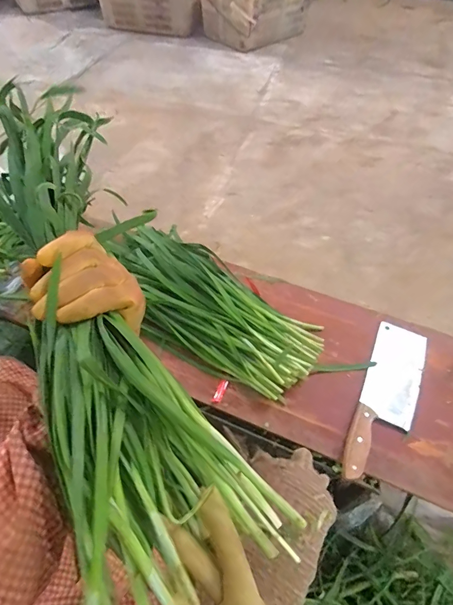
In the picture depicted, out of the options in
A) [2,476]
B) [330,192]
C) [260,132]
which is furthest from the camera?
[260,132]

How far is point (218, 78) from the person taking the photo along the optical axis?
2.08 m

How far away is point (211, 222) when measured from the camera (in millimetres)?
1337

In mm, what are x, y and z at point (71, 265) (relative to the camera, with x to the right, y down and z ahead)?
(-123, -29, 289)

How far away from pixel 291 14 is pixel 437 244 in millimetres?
1896

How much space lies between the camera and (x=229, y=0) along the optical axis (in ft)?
7.00

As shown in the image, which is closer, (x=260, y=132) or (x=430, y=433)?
(x=430, y=433)

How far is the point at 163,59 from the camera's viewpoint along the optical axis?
7.114ft

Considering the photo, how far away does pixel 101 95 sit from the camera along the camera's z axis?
5.918 feet

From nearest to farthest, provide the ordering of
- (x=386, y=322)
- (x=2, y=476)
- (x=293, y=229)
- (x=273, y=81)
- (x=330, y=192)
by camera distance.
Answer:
(x=2, y=476), (x=386, y=322), (x=293, y=229), (x=330, y=192), (x=273, y=81)

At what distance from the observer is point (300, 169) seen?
5.167 ft

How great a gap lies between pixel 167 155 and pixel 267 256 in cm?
74.3

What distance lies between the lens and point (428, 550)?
28.53 inches

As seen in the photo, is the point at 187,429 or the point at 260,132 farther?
the point at 260,132

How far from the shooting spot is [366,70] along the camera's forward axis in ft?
7.49

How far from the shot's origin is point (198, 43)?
2.39m

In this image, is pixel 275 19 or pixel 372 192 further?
pixel 275 19

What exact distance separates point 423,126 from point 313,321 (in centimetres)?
168.4

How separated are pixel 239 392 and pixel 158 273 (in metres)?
0.25

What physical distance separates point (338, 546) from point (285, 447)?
31.5cm

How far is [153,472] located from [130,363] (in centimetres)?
8.0

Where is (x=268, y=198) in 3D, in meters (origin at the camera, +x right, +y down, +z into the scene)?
(0.168, -0.412, 1.441)

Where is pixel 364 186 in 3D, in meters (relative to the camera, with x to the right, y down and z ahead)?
(0.571, -0.478, 1.507)
